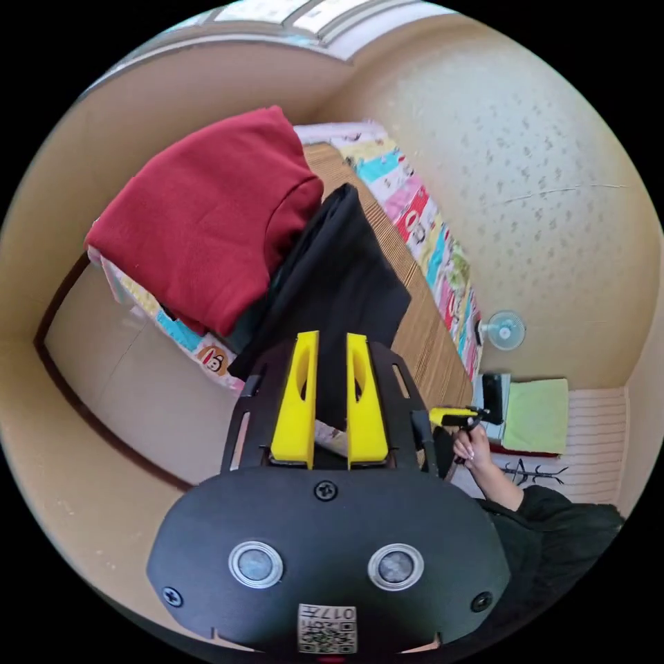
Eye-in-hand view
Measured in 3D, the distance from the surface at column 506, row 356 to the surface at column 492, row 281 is 1.31m.
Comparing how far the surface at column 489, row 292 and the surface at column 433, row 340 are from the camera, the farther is the surface at column 489, row 292.
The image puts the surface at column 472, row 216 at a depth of 1.14m.
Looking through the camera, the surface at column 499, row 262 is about 1.32m away.
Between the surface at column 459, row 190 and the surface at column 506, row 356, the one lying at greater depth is the surface at column 506, row 356.
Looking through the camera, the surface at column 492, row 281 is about 1.50m away.
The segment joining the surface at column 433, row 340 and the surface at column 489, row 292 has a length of 1.35m.
